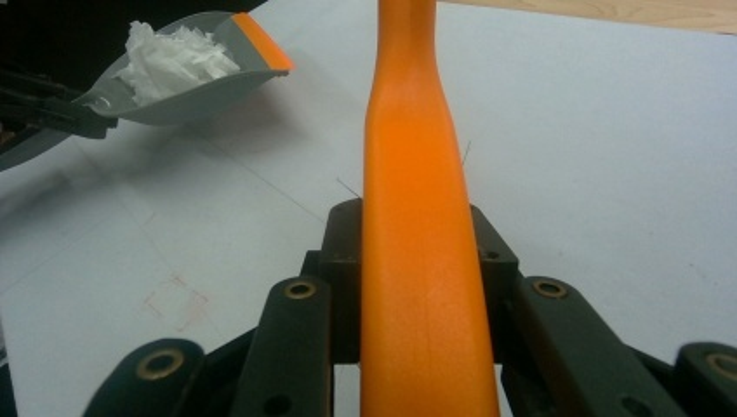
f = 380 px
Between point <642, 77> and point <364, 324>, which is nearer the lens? Point <364, 324>
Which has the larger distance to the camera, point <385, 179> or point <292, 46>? Point <292, 46>
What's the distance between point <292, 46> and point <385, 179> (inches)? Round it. 16 inches
